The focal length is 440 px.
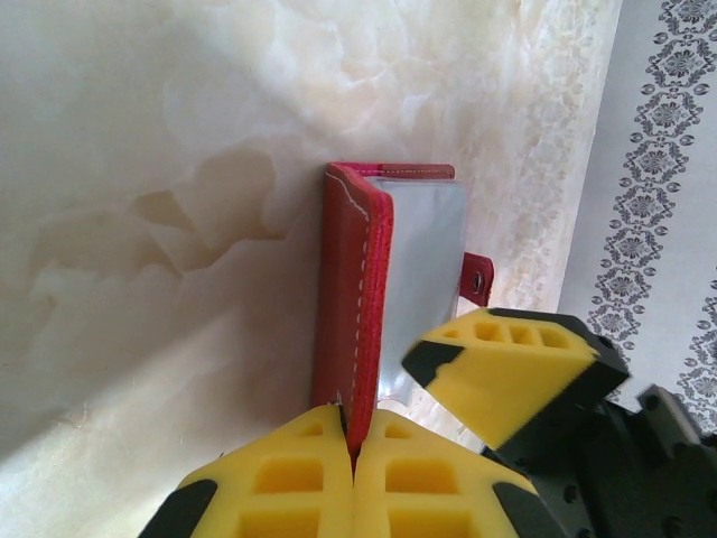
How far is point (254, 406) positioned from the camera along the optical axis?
5.29 inches

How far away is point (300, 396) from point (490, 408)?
0.072 metres

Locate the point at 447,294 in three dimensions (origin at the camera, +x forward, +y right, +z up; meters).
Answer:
(0.219, 0.048, -0.011)

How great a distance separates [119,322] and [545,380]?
0.448 ft

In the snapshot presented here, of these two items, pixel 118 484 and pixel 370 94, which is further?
pixel 370 94

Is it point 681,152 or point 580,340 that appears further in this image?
point 681,152

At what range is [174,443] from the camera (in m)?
0.112

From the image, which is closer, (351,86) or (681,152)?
(351,86)

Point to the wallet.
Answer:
[353, 291]

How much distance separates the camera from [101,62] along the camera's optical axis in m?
0.078

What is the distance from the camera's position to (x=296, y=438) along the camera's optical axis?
7.7 cm

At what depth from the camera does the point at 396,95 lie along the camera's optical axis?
16.0cm

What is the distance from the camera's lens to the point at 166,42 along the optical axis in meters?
0.087

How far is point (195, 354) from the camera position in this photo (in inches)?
4.37

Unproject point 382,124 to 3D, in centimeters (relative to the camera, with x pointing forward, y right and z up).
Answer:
(15.6, 1.1, 5.2)

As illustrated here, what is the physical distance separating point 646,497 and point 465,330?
7.4 cm

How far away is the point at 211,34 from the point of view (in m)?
0.094

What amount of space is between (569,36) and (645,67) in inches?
11.21
